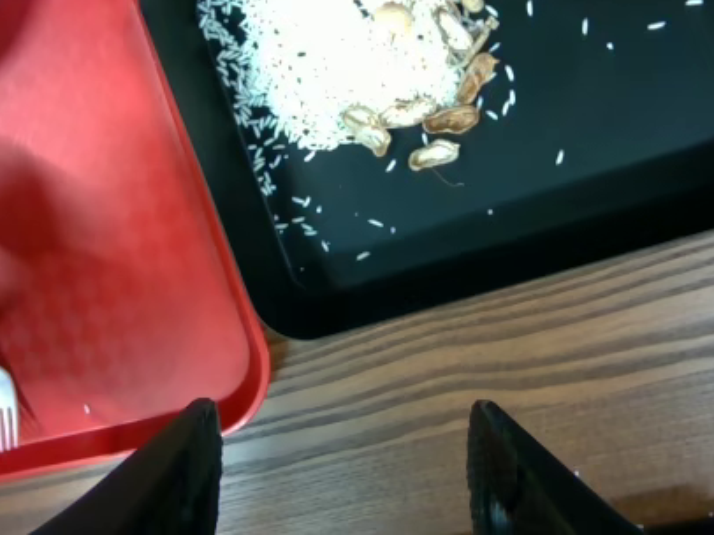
- Tell me whether the black tray seen at 702,148 sits left of the fingers.
- no
- What's the camera's distance to the black tray seen at 702,148? Reply in plain English.
- 256 mm or so.
